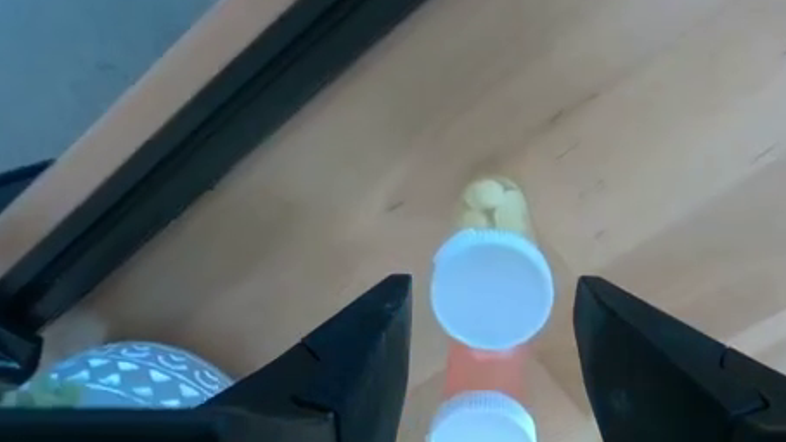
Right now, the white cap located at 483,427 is 4 centimetres from the gripper tips.
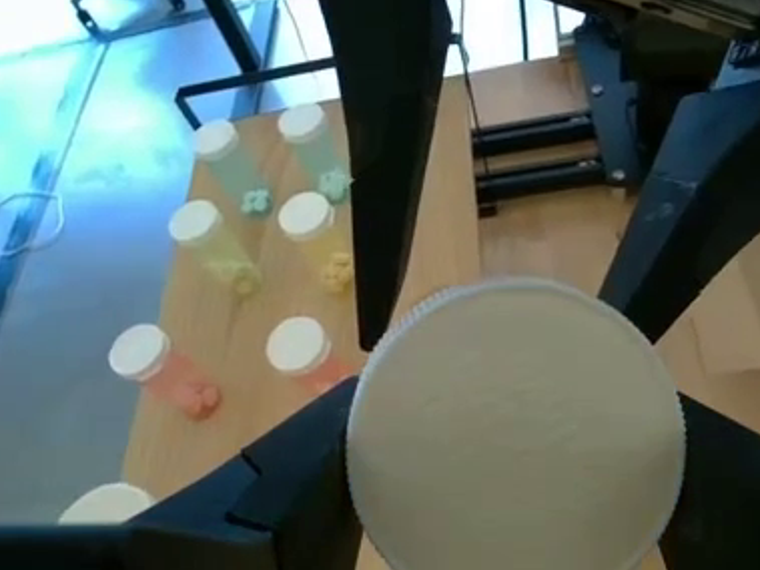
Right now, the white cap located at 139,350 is 25 centimetres from the gripper tips.
